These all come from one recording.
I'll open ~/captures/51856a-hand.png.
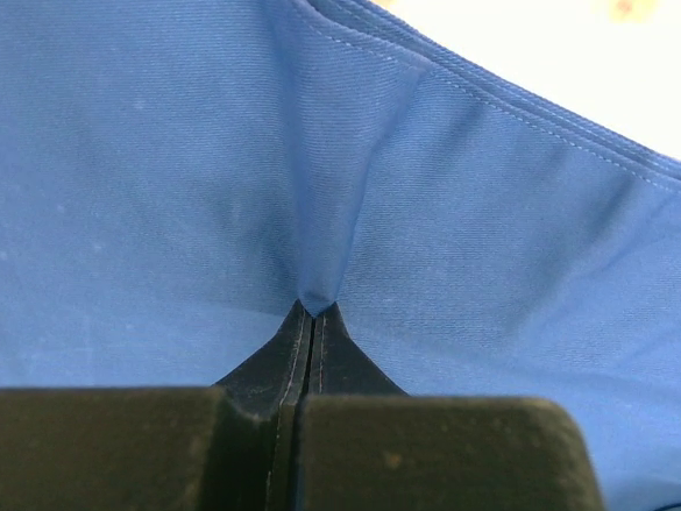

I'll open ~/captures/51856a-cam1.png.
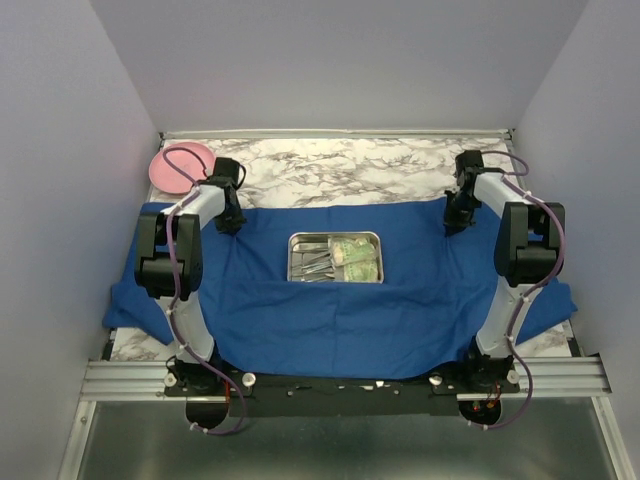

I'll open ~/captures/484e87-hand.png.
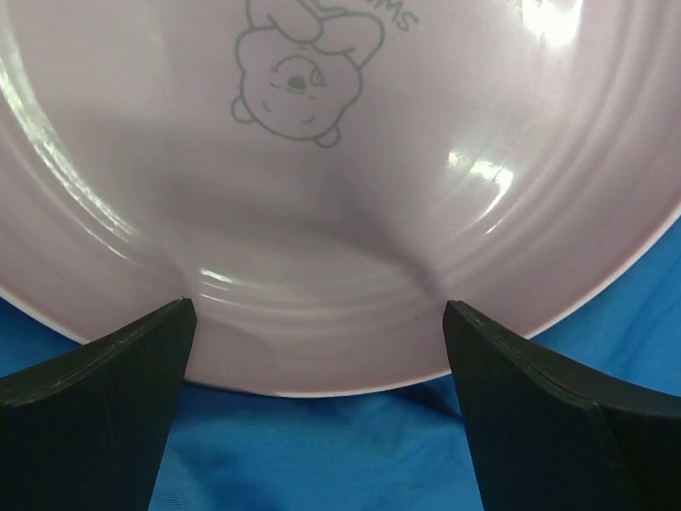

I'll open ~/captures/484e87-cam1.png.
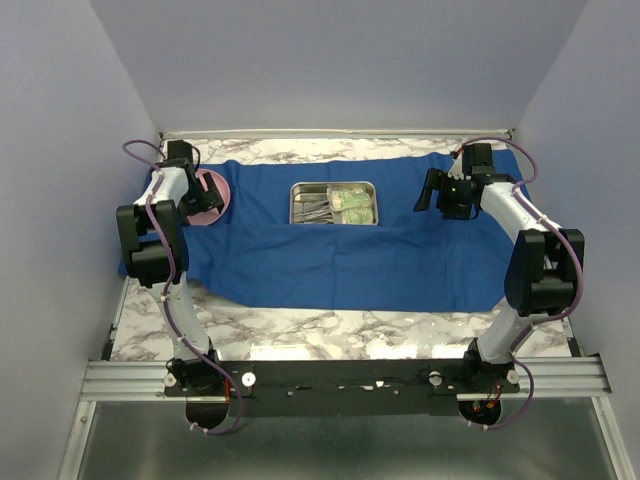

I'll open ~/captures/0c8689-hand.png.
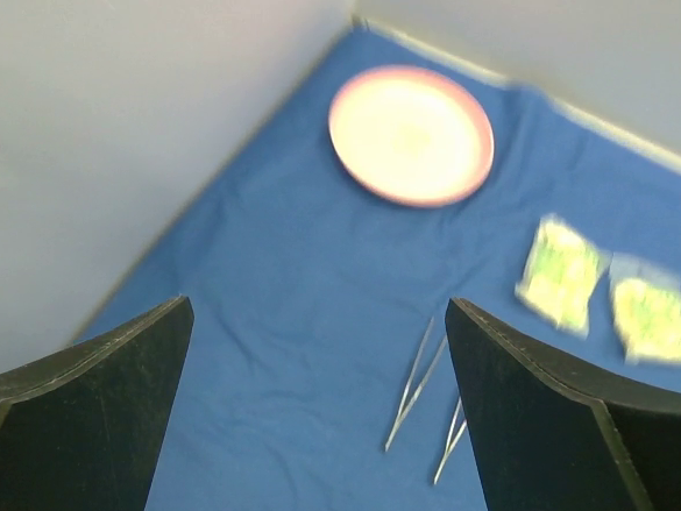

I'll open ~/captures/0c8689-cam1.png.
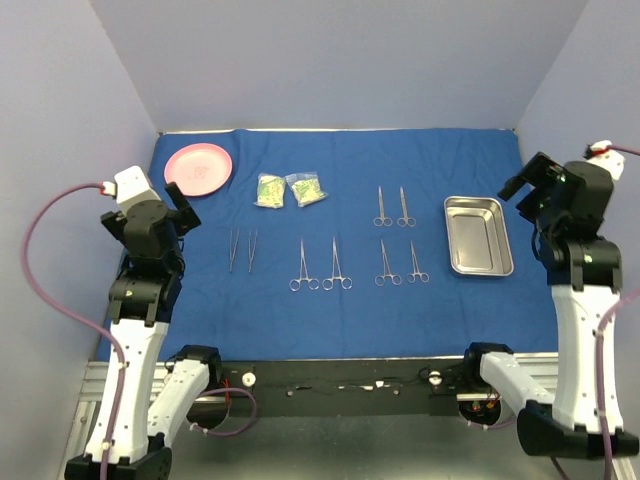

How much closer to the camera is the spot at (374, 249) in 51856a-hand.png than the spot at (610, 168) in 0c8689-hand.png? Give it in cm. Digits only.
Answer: 45.5
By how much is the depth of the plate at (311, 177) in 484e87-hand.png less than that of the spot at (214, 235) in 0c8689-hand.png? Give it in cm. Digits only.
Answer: 34.7
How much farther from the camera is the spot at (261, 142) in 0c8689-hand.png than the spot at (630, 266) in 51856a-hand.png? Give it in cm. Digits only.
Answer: 41.2
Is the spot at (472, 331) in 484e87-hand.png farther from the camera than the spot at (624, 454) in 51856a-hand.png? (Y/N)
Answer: N.
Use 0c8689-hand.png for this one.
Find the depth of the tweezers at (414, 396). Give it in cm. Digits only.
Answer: 43.3
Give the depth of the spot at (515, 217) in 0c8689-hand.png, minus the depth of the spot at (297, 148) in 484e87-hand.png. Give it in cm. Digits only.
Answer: 40.5
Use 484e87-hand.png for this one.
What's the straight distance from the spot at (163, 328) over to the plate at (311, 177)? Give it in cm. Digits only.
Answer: 6.0
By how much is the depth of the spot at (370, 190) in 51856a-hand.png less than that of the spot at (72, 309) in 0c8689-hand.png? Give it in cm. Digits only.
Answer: 29.0
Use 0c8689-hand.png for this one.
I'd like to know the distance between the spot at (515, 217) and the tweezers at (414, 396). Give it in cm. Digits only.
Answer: 24.9
